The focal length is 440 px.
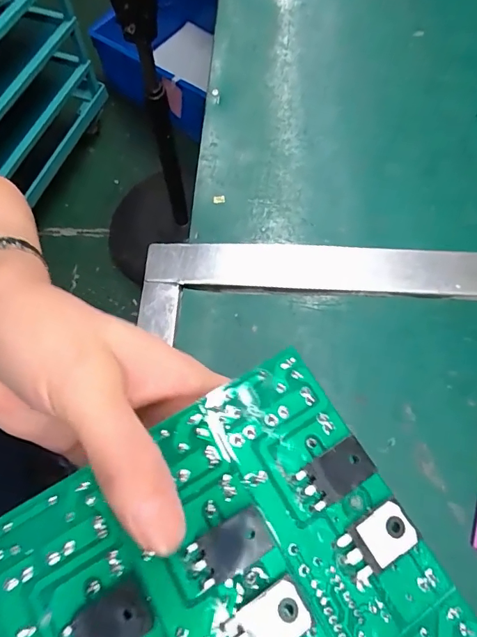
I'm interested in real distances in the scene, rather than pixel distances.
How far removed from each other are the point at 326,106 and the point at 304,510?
310 millimetres

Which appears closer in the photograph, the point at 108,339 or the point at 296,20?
the point at 108,339

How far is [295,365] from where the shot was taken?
18.0 cm

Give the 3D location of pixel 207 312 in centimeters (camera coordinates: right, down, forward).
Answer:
(-2.1, -0.6, 28.9)

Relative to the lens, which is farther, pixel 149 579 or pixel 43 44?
pixel 43 44

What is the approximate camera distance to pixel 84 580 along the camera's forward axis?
0.490 feet

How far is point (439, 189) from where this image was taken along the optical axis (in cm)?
30.2

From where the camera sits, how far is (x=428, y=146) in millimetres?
312

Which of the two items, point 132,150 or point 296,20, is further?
point 132,150

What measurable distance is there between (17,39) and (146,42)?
722 mm

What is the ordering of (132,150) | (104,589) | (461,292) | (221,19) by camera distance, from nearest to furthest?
(104,589), (461,292), (221,19), (132,150)

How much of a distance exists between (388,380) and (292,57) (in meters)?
0.29

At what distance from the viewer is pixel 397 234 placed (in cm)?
29.4

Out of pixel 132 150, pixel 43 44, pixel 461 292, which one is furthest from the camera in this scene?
pixel 132 150

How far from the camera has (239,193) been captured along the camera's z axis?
1.026 ft

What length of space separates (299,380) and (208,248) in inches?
5.74

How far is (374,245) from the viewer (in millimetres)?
293

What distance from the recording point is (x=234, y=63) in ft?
1.19

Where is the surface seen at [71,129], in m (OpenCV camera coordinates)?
(-0.541, -0.616, 1.345)

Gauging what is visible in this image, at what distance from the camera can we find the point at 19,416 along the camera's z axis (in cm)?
17.4

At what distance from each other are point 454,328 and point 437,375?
0.03m

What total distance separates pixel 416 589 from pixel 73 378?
13.3 centimetres

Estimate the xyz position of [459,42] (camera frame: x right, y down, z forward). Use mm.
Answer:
(188, -237, 366)
